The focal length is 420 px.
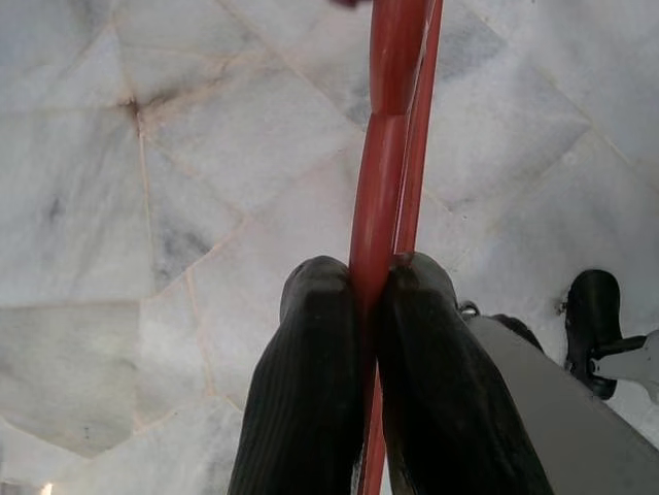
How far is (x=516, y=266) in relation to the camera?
661 millimetres

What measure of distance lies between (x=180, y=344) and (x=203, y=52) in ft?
1.582

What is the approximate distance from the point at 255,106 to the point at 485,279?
46.0cm

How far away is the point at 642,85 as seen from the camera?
65.5 cm

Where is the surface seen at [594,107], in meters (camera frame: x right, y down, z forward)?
(0.405, -0.219, 0.656)

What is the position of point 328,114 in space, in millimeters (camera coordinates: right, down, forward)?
(-10, -213, 675)

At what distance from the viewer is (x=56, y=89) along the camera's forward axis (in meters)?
0.702

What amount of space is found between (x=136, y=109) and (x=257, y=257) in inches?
12.54

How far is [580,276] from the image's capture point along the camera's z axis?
65.0 cm

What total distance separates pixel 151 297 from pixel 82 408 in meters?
0.225

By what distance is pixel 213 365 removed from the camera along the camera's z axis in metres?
0.692

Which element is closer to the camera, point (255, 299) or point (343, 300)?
point (343, 300)

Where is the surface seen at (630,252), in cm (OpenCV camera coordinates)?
(45.8, 0.7, 65.2)

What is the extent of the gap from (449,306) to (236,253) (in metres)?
0.638

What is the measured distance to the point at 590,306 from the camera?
2.062 feet

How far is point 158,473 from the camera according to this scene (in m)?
0.697

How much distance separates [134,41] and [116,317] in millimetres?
458

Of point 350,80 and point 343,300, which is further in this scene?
point 350,80

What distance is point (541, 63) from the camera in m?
0.659

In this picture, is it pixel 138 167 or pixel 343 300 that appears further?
pixel 138 167

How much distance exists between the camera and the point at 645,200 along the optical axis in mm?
654
